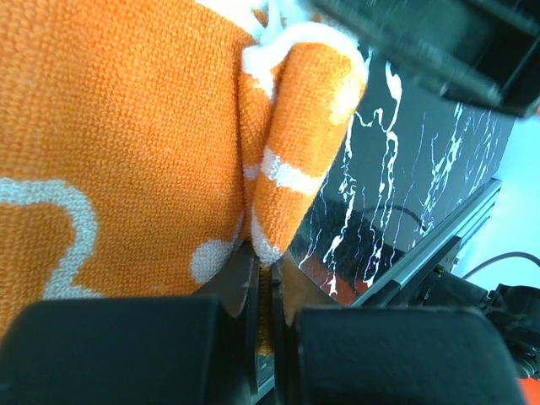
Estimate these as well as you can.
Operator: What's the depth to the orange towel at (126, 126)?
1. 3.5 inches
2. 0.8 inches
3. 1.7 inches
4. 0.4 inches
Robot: 1. 3.5 inches
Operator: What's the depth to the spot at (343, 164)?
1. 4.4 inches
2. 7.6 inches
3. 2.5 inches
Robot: 2. 7.6 inches
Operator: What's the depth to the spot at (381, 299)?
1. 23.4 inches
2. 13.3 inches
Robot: 2. 13.3 inches
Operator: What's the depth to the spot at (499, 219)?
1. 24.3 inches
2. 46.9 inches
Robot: 1. 24.3 inches
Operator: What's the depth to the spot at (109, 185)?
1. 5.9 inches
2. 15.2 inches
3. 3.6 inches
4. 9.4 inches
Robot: 3. 3.6 inches
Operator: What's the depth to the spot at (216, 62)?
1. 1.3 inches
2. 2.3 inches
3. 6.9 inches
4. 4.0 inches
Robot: 4. 4.0 inches
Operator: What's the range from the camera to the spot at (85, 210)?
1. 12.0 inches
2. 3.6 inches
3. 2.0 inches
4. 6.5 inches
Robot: 2. 3.6 inches
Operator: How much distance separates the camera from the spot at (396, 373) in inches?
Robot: 1.2 inches
